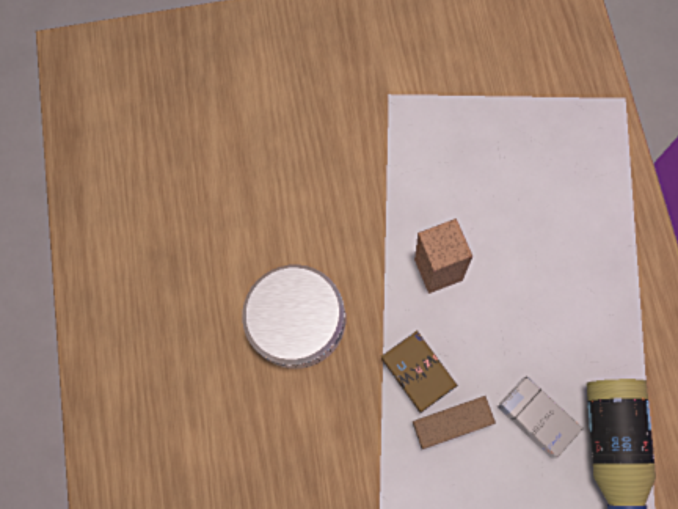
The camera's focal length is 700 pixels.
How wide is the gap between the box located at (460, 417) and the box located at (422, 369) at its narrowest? 0.4 cm
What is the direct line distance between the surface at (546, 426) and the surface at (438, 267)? 15.8 cm
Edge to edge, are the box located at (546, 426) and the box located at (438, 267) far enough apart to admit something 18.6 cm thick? no
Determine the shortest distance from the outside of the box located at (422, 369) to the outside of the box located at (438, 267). 3.8 cm
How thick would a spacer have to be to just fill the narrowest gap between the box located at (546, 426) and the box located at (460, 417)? 0.8 cm
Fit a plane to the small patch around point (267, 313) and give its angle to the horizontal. 0 degrees
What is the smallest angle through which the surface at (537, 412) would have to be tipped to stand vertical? 90 degrees
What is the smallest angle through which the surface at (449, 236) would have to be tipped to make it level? 0 degrees
